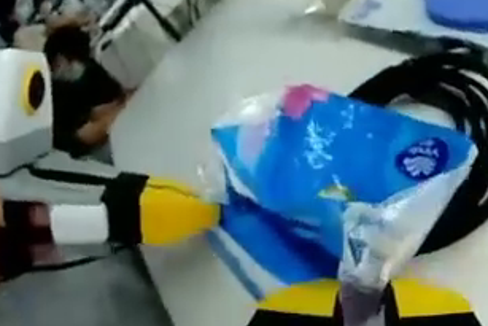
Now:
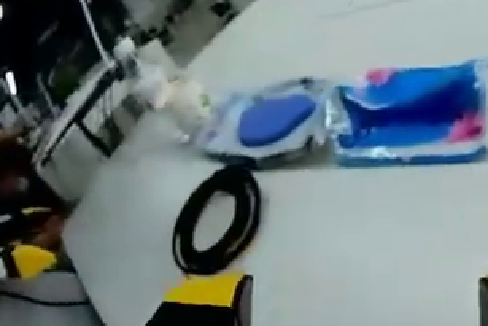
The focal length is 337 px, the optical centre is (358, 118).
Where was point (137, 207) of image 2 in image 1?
[225, 104]
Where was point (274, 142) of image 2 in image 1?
out of view
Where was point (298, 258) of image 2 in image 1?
out of view
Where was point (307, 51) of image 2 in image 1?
out of view
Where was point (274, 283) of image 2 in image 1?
out of view
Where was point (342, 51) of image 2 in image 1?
out of view
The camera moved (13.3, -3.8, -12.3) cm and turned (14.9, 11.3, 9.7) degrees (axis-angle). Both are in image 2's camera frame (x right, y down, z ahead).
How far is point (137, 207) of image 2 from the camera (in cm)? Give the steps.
Match in image 1: (225, 104)
Lens distortion: too large to triangulate
Depth by eye: about 38.5 cm
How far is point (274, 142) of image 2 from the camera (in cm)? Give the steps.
Match in image 1: out of view, so can't triangulate
Depth by eye: about 33.4 cm
